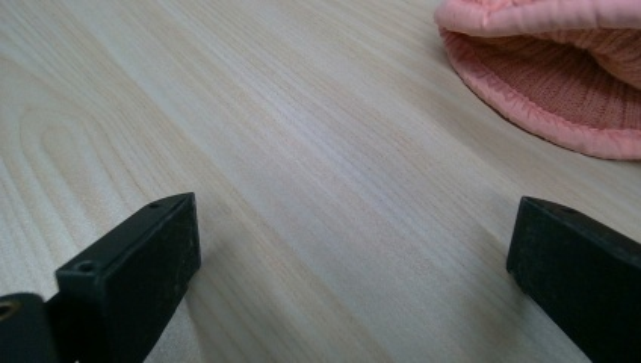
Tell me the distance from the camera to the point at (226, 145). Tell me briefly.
Maybe 0.116 m.

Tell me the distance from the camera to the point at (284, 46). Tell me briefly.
Maybe 0.139 m.

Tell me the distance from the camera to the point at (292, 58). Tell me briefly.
Maybe 0.136 m.

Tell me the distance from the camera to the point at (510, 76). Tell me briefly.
Maybe 0.119 m.

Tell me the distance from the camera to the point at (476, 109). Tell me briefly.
Maybe 0.123 m.

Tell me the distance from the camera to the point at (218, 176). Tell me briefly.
Maybe 0.110 m.

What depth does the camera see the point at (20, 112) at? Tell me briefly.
Its depth is about 0.123 m.

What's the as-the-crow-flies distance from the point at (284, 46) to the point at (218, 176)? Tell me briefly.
Just about 0.065 m.

